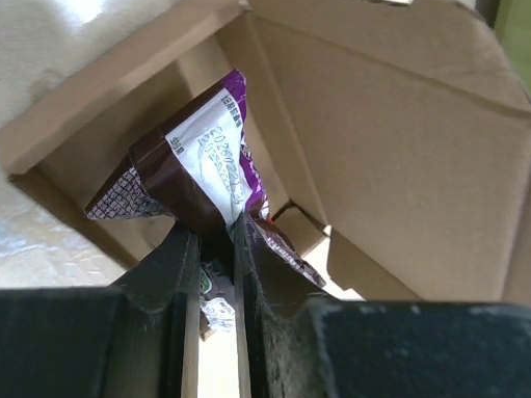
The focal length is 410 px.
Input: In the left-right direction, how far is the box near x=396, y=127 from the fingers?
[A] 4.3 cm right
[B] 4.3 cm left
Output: [A] 4.3 cm right
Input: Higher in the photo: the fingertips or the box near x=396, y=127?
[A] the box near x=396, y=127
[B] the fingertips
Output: [A] the box near x=396, y=127
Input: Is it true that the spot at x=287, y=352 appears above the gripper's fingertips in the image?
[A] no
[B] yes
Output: [A] no
